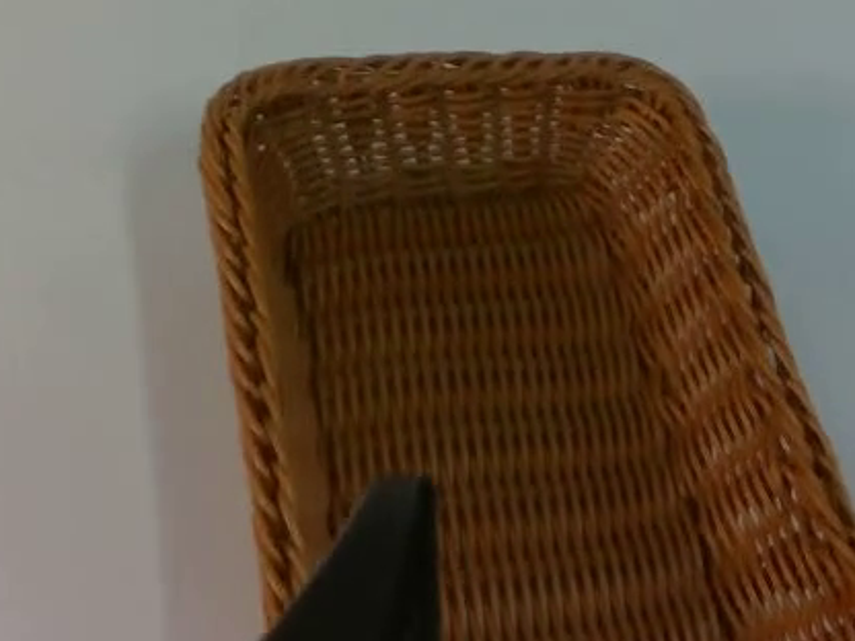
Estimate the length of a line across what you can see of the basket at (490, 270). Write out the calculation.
Real size ≈ 18.7 cm
Edge pixels: (242, 422), (785, 344)
Size in pixels = sqrt((785 - 242)^2 + (422 - 344)^2) = 549 px
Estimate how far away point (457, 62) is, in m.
0.479
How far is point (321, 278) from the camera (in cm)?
47.5
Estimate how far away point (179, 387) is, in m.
0.450
